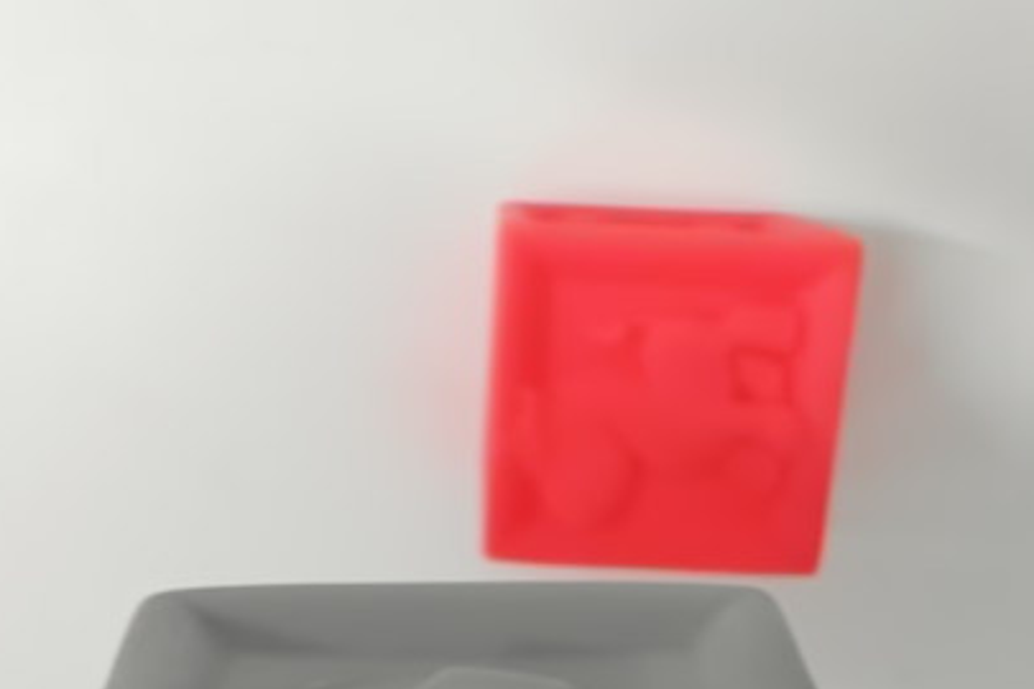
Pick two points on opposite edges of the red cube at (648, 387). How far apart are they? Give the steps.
Physical size ~ 5.4 cm
Opposite edges: (491, 379), (840, 398)
Size in pixels = sqrt((840 - 491)**2 + (398 - 379)**2) = 350 px
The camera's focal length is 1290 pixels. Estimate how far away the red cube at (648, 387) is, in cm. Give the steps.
Depth = focal length * physical size / size in pixels = 1290 * 5.4 / 350 = 19.9 cm
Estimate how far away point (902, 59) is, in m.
0.233
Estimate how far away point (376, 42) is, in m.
0.233
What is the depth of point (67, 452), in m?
0.254
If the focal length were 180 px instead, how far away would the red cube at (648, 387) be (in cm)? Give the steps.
Depth = focal length * physical size / size in pixels = 180 * 5.4 / 350 = 2.8 cm
